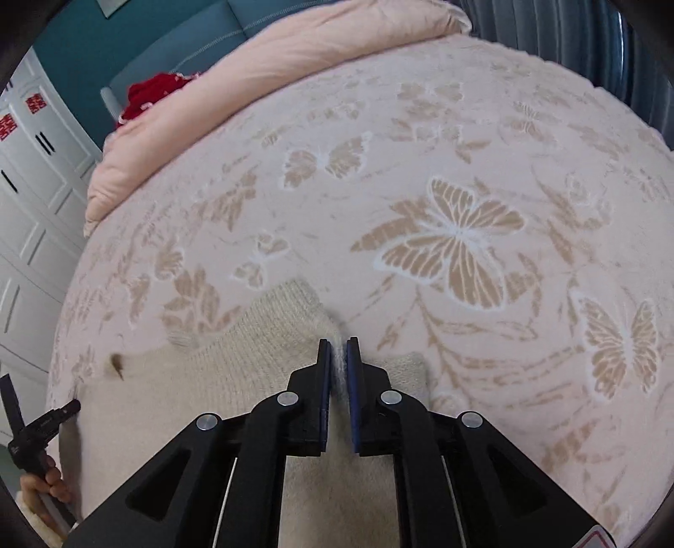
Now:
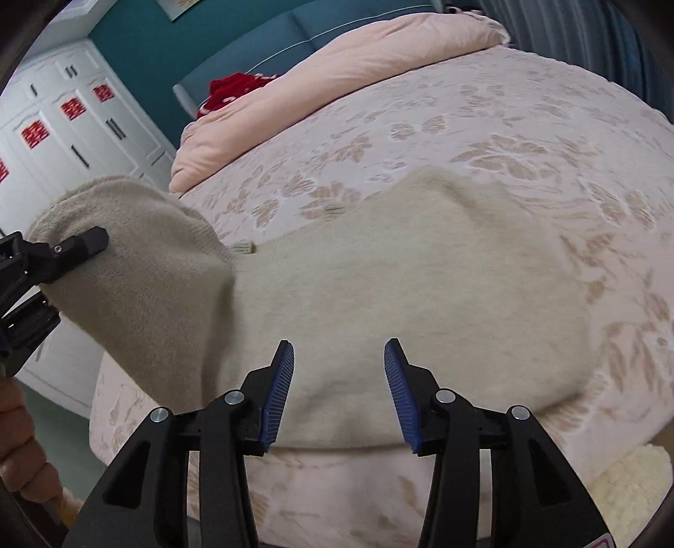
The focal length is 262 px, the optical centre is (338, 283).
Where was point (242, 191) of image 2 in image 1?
[131, 244]
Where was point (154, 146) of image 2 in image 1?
[84, 156]
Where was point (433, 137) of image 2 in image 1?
[338, 184]
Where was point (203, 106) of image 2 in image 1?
[121, 116]
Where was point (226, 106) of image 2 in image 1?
[143, 114]
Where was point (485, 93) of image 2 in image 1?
[433, 97]
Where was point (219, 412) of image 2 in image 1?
on the gripper
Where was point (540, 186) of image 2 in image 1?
[500, 321]
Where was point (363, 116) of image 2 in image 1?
[266, 133]
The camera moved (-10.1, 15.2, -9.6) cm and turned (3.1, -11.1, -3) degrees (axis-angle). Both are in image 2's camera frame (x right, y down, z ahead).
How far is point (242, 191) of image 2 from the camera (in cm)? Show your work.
In image 1: (131, 244)
Lens distortion: too large to triangulate
Depth by eye: about 58.6 cm
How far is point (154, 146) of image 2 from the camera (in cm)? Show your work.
In image 1: (84, 156)
Lens distortion: too large to triangulate
Depth by eye: about 150.6 cm
